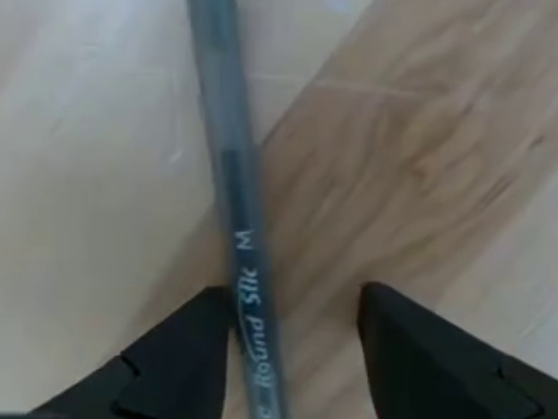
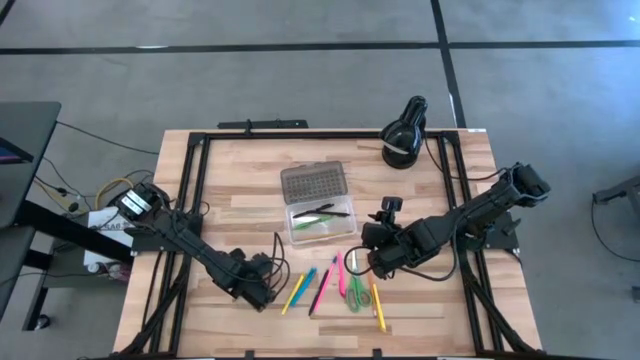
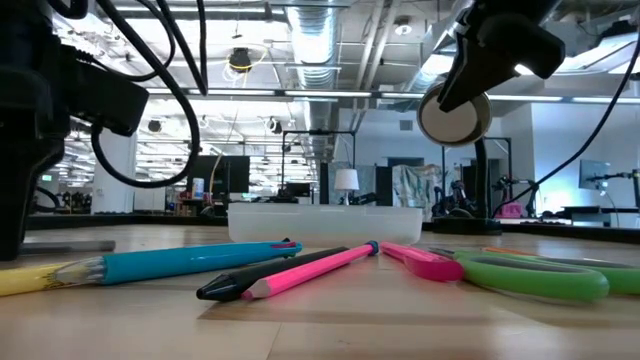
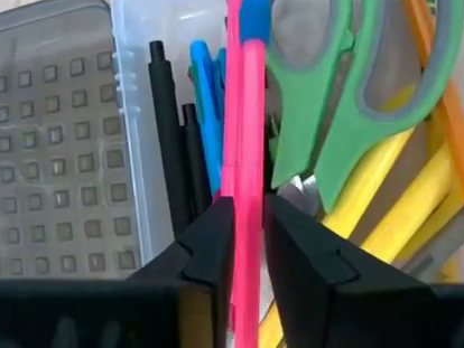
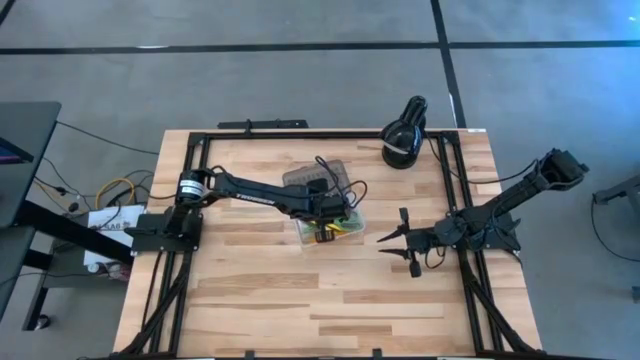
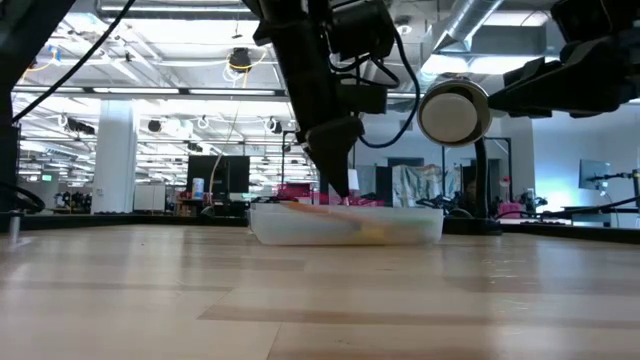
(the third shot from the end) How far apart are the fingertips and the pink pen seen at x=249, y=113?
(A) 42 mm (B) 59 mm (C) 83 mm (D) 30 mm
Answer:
(D)
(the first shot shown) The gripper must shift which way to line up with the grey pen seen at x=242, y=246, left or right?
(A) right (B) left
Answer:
(B)
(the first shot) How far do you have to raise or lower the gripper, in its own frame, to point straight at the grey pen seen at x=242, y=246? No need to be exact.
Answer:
up by 16 mm
